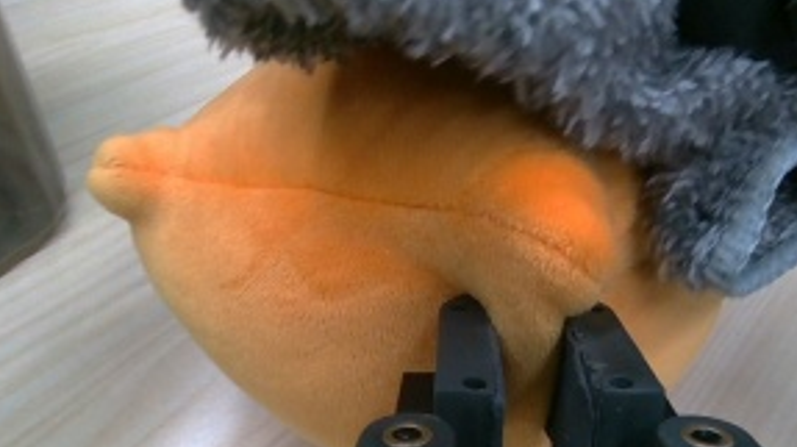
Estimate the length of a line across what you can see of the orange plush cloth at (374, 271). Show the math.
Actual size ≈ 7.8 cm
Edge pixels: (229, 373), (562, 141)
Size in pixels = √((562 - 229)² + (373 - 141)²) = 406 px
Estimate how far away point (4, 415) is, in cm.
16.6
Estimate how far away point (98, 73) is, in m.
0.257
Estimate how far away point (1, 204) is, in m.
0.186
